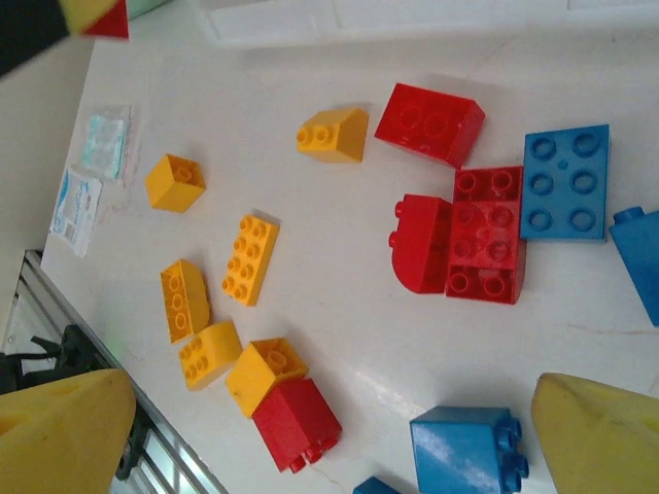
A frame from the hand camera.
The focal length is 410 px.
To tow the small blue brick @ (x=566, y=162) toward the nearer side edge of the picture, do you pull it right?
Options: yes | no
yes

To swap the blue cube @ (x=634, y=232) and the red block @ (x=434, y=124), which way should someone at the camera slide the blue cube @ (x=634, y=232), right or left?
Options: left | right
left

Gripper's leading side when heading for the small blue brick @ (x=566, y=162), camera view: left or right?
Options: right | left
right

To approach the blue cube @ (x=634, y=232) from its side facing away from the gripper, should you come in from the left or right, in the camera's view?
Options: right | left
right

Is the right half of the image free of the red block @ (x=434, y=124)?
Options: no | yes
no

